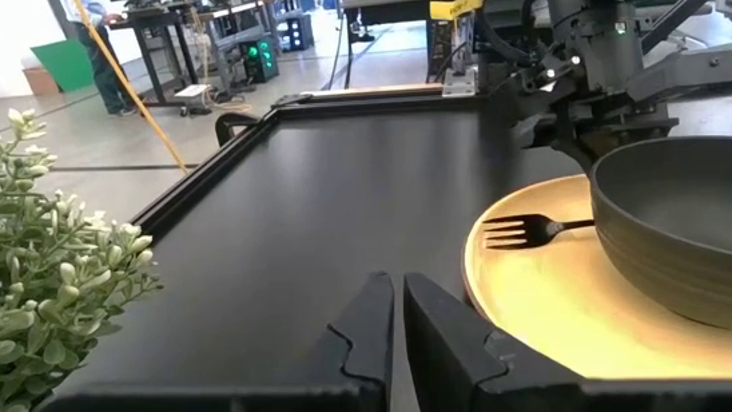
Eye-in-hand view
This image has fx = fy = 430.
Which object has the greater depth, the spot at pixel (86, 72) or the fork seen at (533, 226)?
the spot at pixel (86, 72)
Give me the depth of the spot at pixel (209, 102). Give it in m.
4.141 meters
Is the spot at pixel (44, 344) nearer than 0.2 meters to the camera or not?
yes
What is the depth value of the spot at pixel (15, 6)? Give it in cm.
512.6 centimeters
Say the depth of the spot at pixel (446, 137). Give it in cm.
58.2 centimeters
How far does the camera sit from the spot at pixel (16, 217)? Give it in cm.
14.1 centimeters
